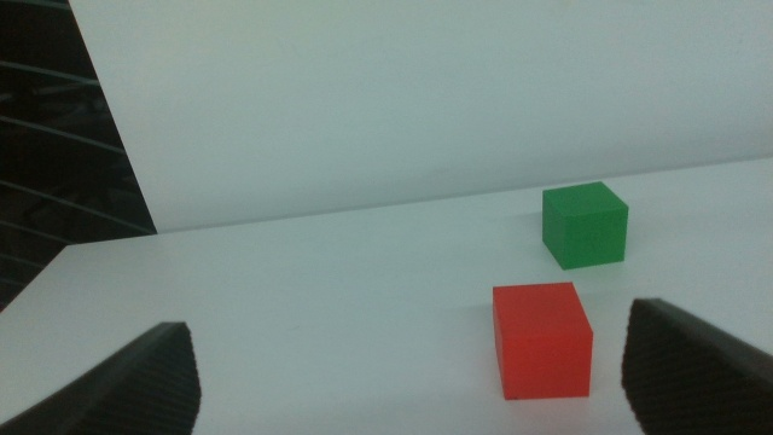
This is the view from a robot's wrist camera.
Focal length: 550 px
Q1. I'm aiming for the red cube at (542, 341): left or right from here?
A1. Right.

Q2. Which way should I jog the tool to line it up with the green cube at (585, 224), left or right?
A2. Right.

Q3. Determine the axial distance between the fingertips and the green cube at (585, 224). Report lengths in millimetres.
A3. 290 mm.

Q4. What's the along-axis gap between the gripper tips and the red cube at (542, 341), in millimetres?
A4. 156 mm.

